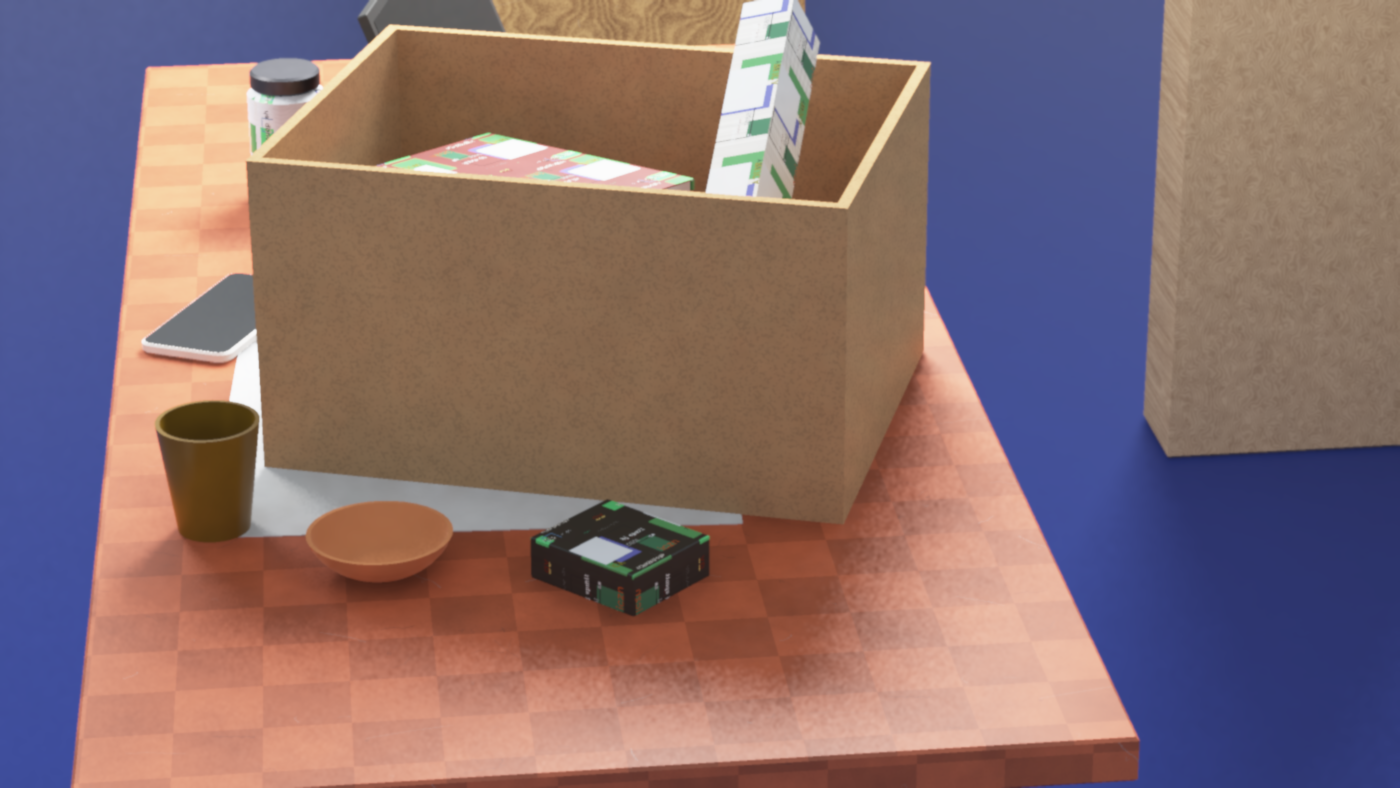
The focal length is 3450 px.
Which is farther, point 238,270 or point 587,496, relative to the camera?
point 238,270

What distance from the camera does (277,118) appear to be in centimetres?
275.5

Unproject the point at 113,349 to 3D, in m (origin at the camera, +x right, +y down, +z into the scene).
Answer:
(-0.760, -0.058, 4.466)

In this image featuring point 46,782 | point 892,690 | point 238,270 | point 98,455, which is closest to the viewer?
point 892,690

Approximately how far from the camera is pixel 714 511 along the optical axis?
226.8 cm

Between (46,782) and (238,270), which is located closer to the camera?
(238,270)

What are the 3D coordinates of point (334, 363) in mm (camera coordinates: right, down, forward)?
(-243, -20, 2291)

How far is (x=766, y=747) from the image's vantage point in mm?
1981

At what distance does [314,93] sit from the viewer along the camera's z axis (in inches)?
108.86

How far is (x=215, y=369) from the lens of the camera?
2.491 m

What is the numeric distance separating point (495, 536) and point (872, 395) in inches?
10.88

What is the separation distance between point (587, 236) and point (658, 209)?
52 millimetres

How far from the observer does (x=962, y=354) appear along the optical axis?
4.438 metres

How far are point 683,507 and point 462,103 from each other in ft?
1.347

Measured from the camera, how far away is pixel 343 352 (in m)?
2.286

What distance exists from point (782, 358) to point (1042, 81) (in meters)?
3.309

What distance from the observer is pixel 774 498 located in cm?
225.4
